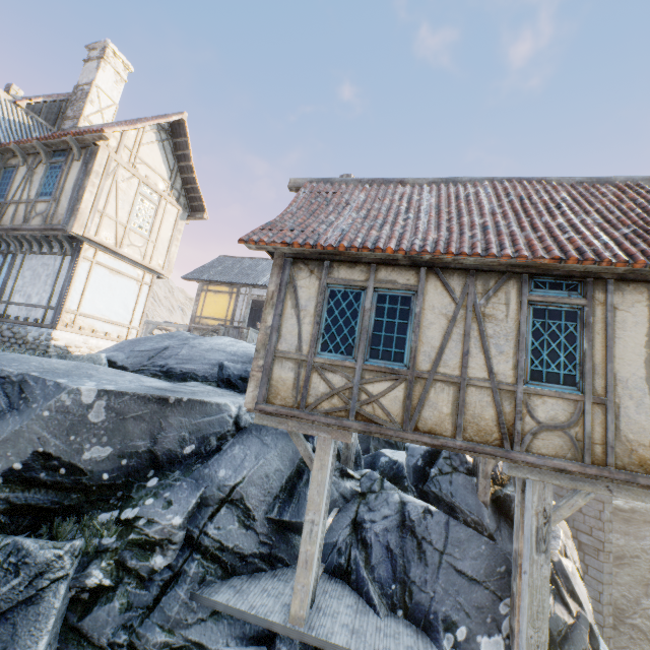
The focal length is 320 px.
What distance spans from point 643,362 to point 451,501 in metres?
5.03

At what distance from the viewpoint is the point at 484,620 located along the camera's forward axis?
17.0ft

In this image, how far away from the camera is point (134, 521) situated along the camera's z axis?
5.37 metres

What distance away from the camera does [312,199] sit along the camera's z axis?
311 inches

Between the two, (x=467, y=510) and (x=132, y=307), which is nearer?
(x=467, y=510)

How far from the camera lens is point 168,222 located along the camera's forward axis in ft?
43.5

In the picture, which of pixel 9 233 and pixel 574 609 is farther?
pixel 9 233

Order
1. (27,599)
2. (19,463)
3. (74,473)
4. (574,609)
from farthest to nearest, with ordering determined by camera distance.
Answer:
1. (574,609)
2. (74,473)
3. (19,463)
4. (27,599)

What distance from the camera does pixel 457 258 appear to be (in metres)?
5.22

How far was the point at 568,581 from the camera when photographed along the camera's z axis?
7422 millimetres

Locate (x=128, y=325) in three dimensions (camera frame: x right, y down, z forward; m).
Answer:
(-7.36, 0.02, 12.17)

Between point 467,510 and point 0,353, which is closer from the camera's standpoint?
point 0,353

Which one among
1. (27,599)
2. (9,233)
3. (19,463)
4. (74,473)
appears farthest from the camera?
(9,233)

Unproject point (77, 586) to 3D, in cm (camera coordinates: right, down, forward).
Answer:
(-366, 387, 481)

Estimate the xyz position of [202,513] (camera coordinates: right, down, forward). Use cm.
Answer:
(-217, 335, 577)

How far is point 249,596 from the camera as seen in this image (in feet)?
18.0

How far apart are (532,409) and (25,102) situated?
2081cm

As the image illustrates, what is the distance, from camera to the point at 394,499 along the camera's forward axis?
24.1 ft

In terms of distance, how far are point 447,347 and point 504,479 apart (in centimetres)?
571

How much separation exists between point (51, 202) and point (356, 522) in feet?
42.4

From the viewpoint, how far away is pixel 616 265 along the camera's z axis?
4.63 meters

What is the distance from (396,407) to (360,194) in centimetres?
521

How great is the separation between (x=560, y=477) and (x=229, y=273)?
19678 mm
